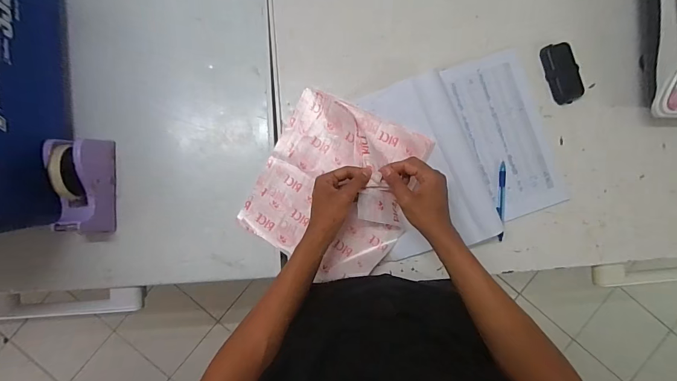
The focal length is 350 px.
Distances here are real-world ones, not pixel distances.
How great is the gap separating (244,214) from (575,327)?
1506 millimetres

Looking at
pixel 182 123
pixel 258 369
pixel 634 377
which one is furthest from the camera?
pixel 634 377

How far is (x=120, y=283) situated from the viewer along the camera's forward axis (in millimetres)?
622

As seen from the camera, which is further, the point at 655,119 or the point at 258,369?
the point at 655,119

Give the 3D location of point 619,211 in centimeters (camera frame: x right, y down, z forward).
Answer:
(52.4, 3.9, 64.8)

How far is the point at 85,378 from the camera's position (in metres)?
1.480

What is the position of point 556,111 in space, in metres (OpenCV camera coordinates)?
(0.398, -0.144, 0.637)

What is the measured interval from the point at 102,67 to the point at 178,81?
132mm

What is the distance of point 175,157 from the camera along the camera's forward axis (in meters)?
0.627

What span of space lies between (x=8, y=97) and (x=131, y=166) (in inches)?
7.44

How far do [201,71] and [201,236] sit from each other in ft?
0.985

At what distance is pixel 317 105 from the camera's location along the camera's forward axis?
624 millimetres

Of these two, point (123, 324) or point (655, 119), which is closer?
point (655, 119)

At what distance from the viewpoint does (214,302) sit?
1.567m

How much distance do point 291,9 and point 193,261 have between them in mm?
491

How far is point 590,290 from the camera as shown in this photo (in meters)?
1.411

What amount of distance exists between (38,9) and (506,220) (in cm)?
84.6

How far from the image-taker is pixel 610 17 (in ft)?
2.089

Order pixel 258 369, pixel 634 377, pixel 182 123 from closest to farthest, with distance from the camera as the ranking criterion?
1. pixel 258 369
2. pixel 182 123
3. pixel 634 377

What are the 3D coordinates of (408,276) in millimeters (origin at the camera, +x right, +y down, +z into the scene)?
(128, 156, 633)

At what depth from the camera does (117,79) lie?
2.027ft

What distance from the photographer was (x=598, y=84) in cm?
63.9
